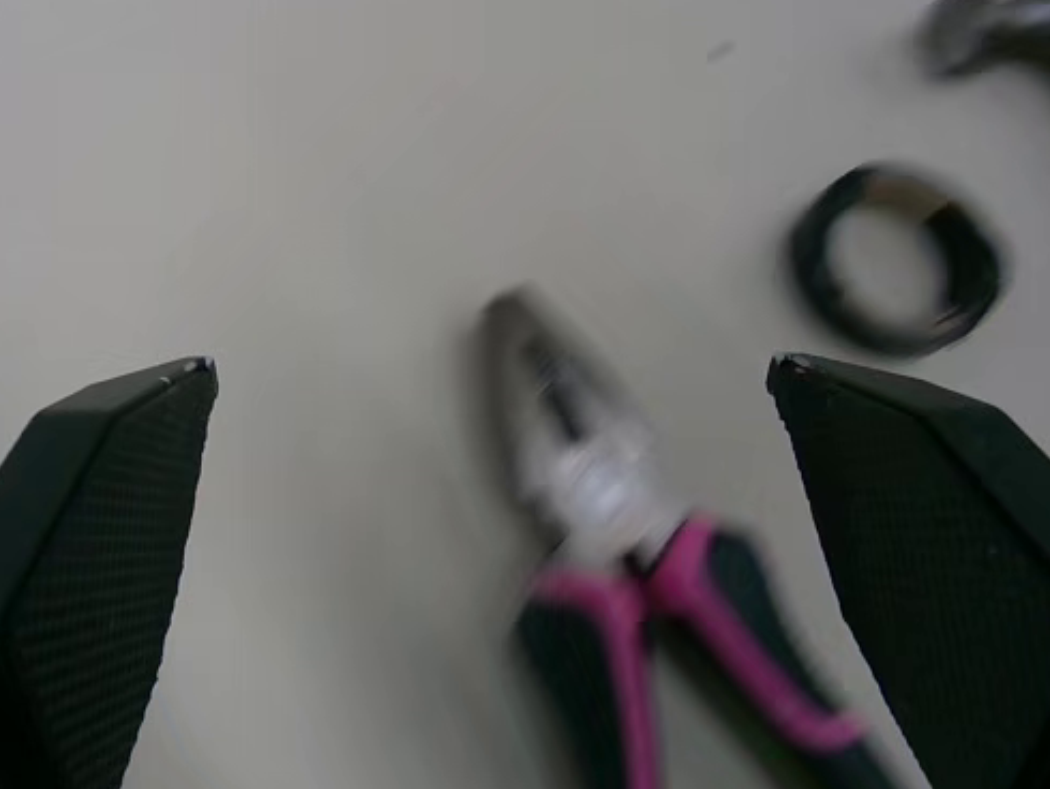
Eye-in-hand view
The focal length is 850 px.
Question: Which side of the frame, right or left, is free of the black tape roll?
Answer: left

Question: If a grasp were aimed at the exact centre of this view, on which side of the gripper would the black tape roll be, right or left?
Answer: right

